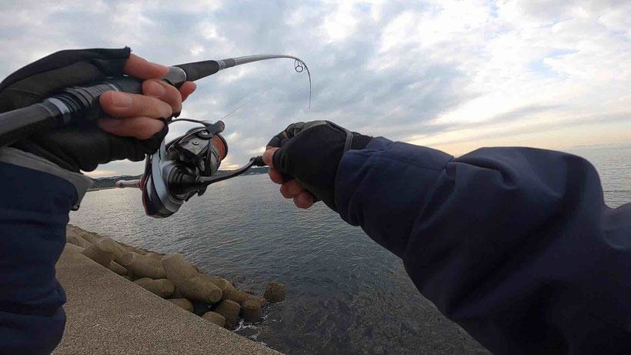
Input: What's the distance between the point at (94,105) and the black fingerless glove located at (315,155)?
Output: 20.8 cm.
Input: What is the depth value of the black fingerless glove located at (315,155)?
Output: 37.4 cm.
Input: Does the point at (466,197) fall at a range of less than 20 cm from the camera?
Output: No.
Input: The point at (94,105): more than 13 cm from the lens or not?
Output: Yes.
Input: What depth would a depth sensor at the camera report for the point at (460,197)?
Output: 26.6 cm.
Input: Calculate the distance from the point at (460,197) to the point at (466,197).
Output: 0.4 cm.
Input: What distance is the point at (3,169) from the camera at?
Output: 27.8 cm.
